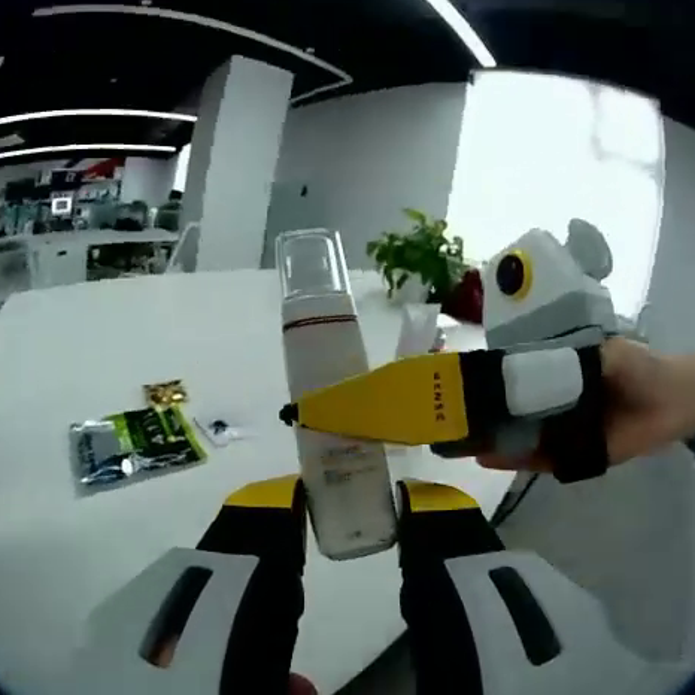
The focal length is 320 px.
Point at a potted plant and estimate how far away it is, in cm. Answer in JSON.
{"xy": [419, 263], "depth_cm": 105.0}
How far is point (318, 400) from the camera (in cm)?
8.6
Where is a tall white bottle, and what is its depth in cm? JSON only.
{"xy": [346, 479], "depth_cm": 9.3}
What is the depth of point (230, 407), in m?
0.410
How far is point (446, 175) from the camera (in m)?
2.385
